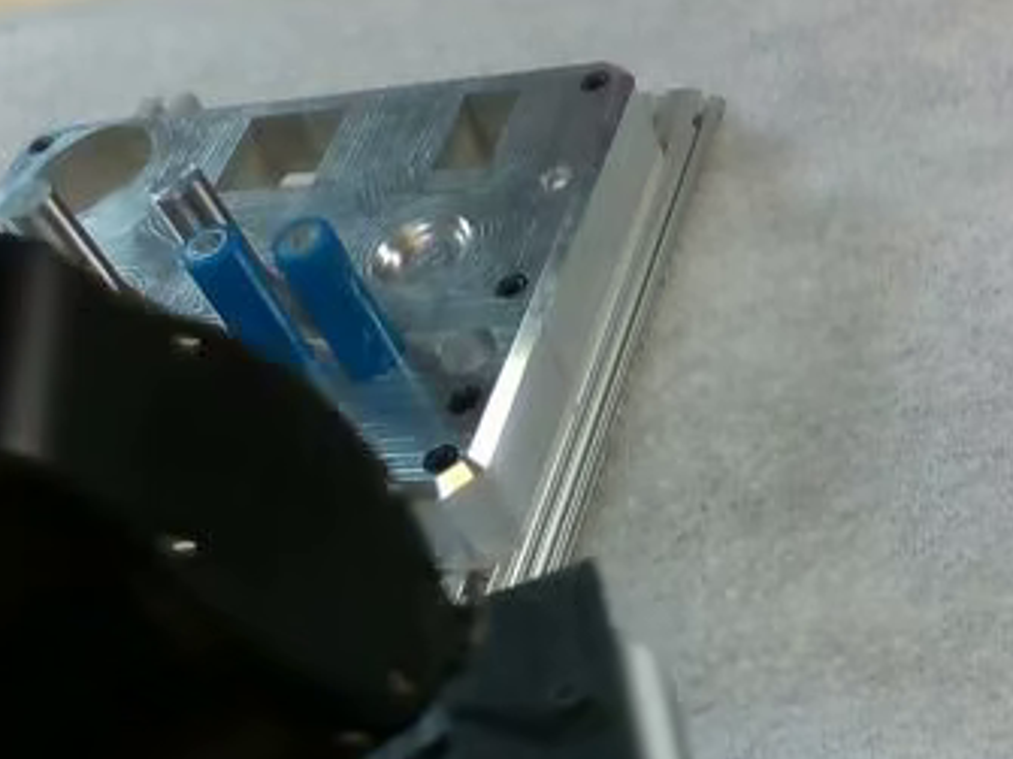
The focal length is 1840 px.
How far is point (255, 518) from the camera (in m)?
0.220
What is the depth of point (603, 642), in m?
0.261
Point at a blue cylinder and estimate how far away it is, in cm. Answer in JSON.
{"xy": [309, 255], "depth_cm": 49.5}
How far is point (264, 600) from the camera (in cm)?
21.6
